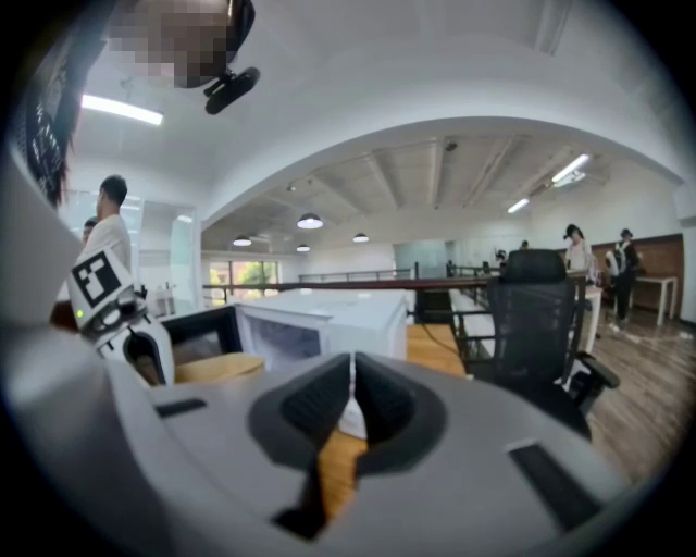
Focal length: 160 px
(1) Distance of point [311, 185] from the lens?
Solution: About 3.85 m
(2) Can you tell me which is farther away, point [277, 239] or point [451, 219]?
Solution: Point [277, 239]
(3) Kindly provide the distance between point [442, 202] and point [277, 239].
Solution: About 5.99 m
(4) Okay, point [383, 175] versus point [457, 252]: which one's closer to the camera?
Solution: Point [383, 175]
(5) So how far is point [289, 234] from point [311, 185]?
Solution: About 2.65 m
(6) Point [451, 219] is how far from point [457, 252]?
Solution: About 1.13 m
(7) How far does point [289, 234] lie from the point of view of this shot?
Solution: About 5.98 m
